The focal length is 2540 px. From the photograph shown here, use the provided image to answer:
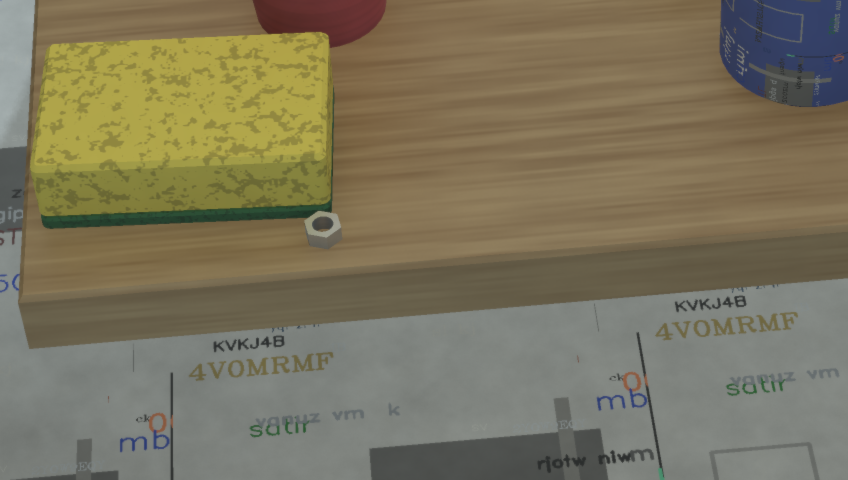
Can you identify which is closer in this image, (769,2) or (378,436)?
(769,2)

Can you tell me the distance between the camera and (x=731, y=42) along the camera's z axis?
997 mm

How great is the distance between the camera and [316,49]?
99.1 centimetres

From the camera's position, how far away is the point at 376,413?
2017 millimetres

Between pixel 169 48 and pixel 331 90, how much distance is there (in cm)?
6.6

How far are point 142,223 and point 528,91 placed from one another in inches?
6.49

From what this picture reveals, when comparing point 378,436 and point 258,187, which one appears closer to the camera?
point 258,187

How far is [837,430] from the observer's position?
1.982 m

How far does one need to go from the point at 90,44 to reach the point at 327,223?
123 mm

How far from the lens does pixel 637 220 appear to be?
96.3 cm

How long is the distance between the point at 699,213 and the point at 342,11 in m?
0.172

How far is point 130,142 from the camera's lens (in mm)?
959

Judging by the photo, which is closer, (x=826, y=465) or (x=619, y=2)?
(x=619, y=2)

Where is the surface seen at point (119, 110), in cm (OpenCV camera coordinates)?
(-11.7, -5.0, 97.2)

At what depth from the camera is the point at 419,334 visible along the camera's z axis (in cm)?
207.4

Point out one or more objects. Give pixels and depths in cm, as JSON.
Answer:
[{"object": "nut", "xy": [323, 223], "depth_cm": 96.7}]

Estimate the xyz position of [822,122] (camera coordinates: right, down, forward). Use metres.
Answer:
(0.156, -0.046, 0.995)

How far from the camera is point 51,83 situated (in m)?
0.985
